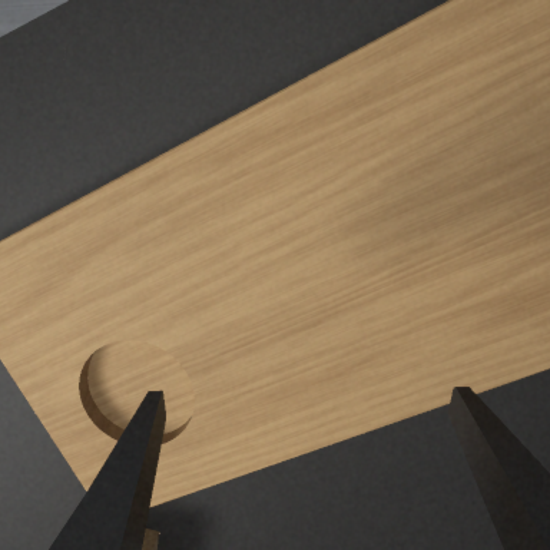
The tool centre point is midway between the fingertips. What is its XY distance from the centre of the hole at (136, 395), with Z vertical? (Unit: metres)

0.060 m.

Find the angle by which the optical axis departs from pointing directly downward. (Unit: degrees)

17°.

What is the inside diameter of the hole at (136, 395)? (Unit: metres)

0.038 m.

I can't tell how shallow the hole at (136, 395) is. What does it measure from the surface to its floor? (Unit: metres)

0.006 m.

